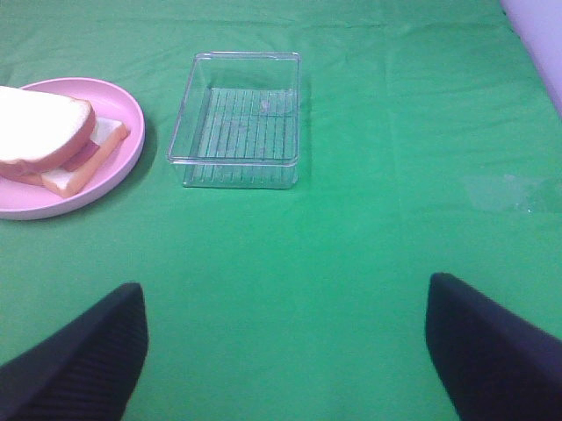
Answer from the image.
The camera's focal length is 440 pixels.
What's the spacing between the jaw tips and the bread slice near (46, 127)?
Approximately 0.420 m.
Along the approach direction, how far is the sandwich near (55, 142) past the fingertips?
Approximately 0.329 m.
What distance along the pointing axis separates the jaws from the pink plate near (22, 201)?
Approximately 0.321 m.
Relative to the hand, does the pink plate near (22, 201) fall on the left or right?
Left.
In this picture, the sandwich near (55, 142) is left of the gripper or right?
Left.
